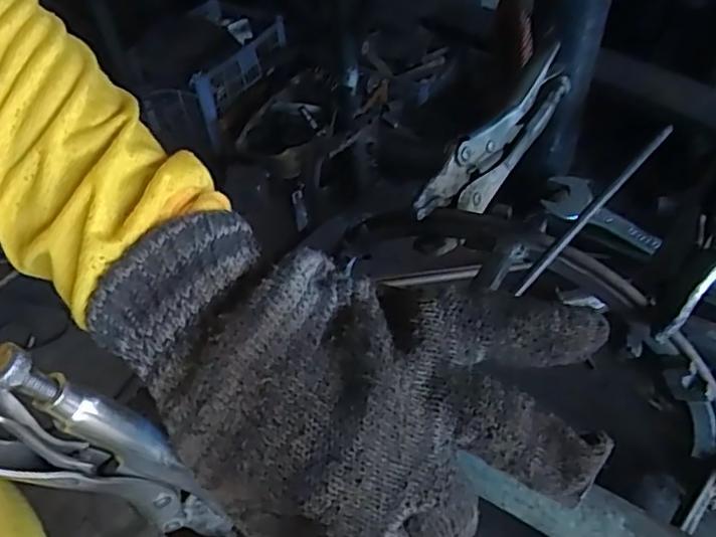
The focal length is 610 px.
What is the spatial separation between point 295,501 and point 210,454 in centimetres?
3.5

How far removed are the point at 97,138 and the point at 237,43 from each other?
6.251 feet

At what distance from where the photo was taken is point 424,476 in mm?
213

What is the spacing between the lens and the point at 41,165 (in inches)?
9.15

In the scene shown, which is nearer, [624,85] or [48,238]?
[48,238]

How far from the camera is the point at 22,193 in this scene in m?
0.238

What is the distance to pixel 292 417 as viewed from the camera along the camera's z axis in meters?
0.206

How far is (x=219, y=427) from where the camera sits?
0.212 meters

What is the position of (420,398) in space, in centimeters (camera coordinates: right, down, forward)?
(2.2, 4.6, 21.9)

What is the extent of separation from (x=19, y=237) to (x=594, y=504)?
0.272 m

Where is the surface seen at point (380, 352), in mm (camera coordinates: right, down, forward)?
(8, 30, 218)

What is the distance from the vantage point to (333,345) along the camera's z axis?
0.740ft

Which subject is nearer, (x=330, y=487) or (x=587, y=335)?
(x=330, y=487)

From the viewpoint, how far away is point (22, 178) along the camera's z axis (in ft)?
0.768

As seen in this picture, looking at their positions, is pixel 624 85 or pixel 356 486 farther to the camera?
pixel 624 85

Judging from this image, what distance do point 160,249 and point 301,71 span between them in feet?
5.531

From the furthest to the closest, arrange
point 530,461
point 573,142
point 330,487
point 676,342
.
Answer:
point 573,142, point 676,342, point 530,461, point 330,487

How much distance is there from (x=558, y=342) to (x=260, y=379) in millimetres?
113

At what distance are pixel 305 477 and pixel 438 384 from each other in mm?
57

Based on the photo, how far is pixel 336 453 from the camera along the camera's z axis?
7.97 inches

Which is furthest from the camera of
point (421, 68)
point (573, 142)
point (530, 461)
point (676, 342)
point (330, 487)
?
point (421, 68)

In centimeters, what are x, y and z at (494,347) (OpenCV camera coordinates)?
(5.2, 3.0, 23.4)

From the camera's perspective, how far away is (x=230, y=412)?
0.688ft
